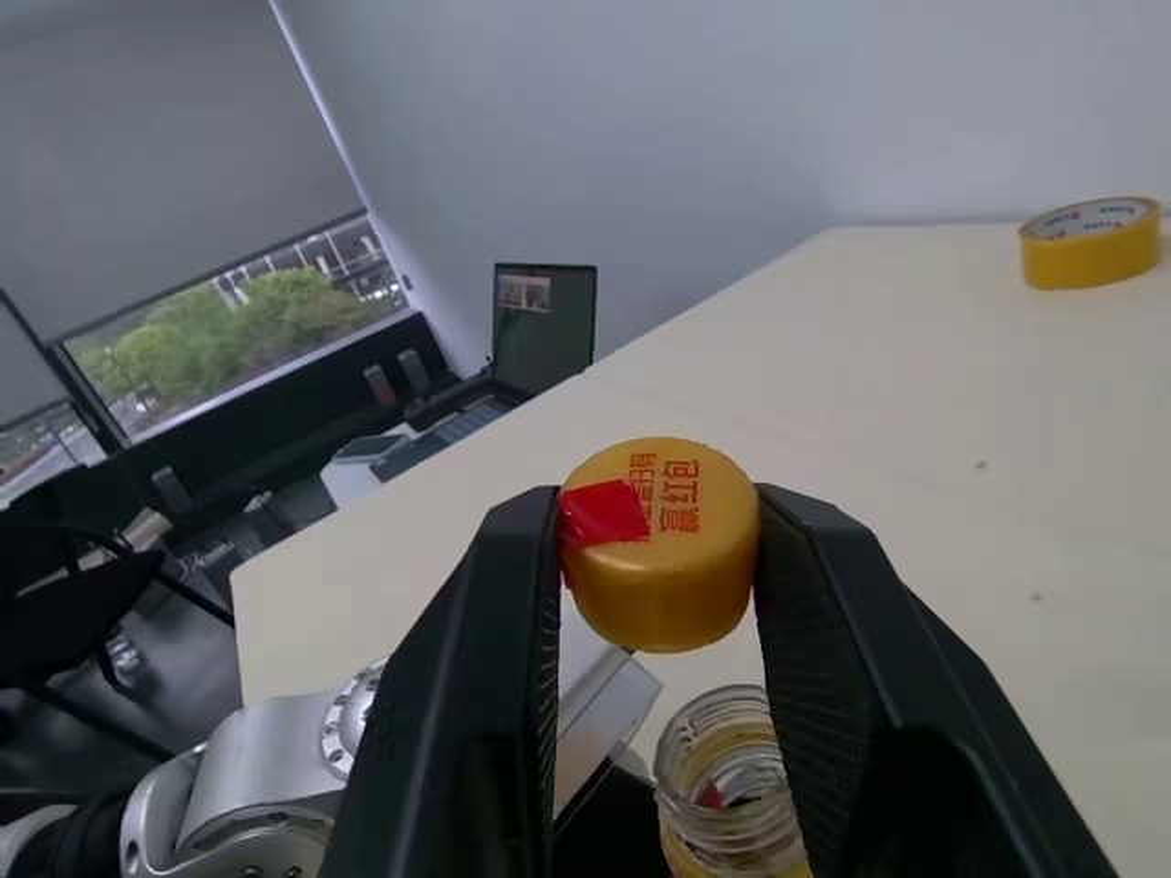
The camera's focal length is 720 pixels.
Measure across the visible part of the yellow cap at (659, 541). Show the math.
Physical size ≈ 2.9 cm
Endpoints: (659, 438), (659, 653)
Size in the image = 653 - 438 = 215 px
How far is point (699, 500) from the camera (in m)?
0.093
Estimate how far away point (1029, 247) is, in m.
0.573
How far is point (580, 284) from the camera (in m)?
1.046
